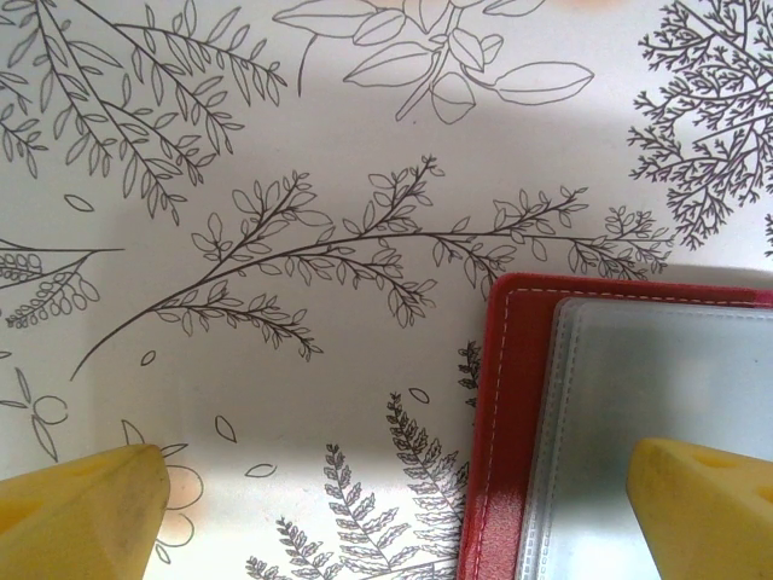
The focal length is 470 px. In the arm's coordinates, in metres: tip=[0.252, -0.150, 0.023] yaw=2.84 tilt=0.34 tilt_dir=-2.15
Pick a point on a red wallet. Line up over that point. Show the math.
Red wallet: pixel (515, 412)
Spot straight below the gripper: (394, 438)
Error right in the picture: about 0.026 m
Error up in the picture: about 0.006 m
Picture right, in the arm's axes = (cos(yaw), sin(yaw)) = (cos(2.84), sin(2.84)) = (-0.955, 0.297)
Picture up, in the arm's axes = (-sin(yaw), cos(yaw)) = (-0.297, -0.955)
Move = error right * picture right + error up * picture up = 0.026 * (-0.955, 0.297) + 0.006 * (-0.297, -0.955) = (-0.027, 0.002) m
New position = tip + move = (0.252, -0.150) + (-0.027, 0.002) = (0.225, -0.148) m
Length of the move = sqrt((-0.027)^2 + 0.002^2) = 0.027 m
Lined up already (within 0.02 m)? 0.027 >= 0.02, so no
